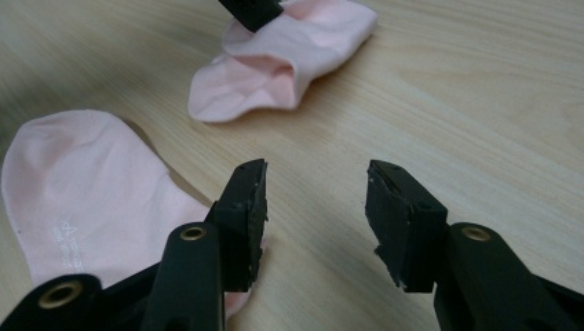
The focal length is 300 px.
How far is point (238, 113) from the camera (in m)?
0.162
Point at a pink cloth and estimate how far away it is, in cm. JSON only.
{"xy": [270, 62], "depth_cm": 16.2}
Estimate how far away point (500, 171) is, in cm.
12.9
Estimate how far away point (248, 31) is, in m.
0.181
